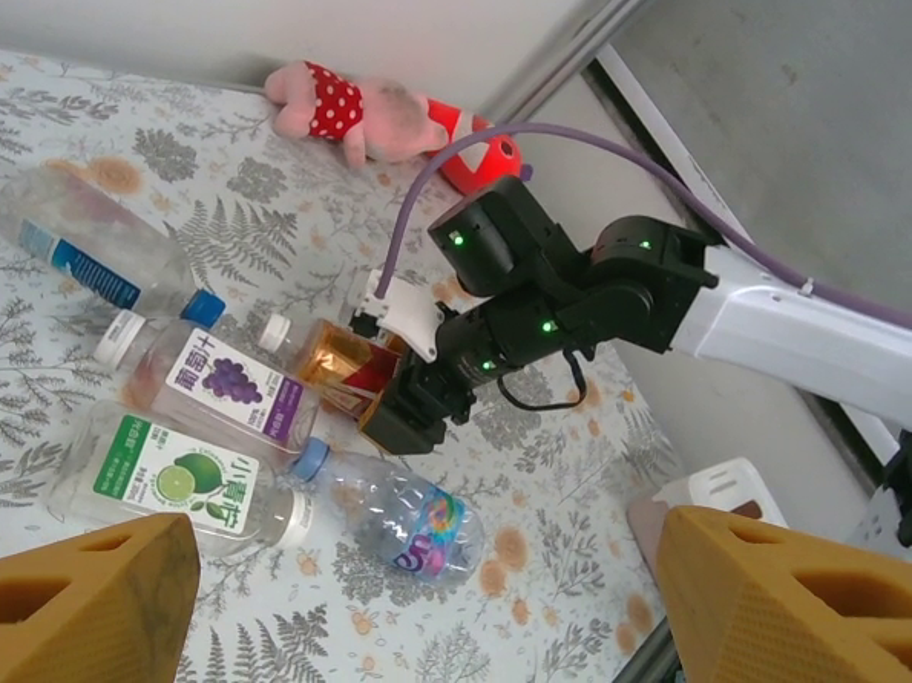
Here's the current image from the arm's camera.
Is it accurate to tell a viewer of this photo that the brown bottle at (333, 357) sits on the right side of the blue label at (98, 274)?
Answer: Yes
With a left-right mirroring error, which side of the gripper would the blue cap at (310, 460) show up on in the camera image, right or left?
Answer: Right
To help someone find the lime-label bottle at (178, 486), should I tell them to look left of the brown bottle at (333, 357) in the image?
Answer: Yes
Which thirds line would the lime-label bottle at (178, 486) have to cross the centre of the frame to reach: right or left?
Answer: Right
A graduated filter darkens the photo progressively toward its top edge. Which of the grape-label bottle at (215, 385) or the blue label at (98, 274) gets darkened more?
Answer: The blue label
